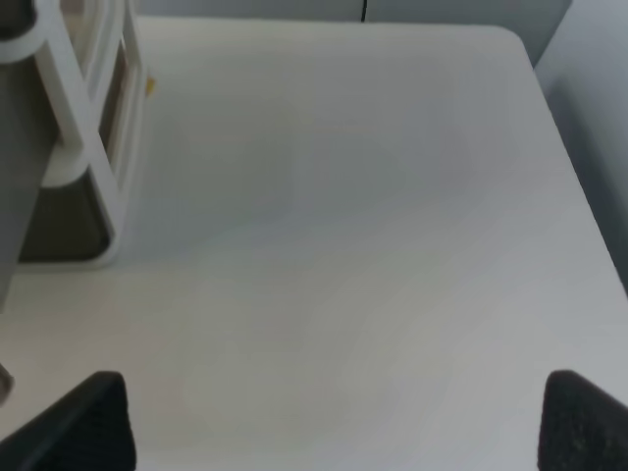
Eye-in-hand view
### Point [519, 252] and point [265, 409]: distance?
A. 0.138 metres
B. 0.222 metres
B.

### Distance of point [374, 103] relative to point [179, 241]?
A. 0.210 metres
B. 0.625 metres
C. 1.079 metres
D. 0.362 metres
A.

### From the camera, how far is point [179, 241]?
A. 1.408 metres
B. 0.239 metres
C. 0.779 metres
D. 0.431 metres
D.

### Is point [374, 103] less than 0.3 metres from the camera?
A. Yes
B. No
B.

